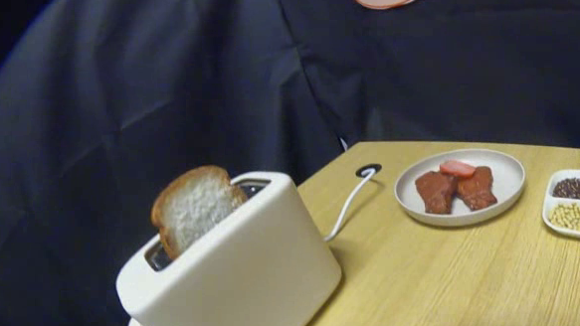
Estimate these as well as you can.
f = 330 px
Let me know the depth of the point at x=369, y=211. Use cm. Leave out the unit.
51.1
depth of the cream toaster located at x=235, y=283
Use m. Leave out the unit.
0.273
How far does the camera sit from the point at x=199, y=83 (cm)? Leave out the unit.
97.6
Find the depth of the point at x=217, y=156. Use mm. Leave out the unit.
1033
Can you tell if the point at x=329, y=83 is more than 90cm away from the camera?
Yep
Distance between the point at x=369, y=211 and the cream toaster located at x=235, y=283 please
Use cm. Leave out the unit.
30.2
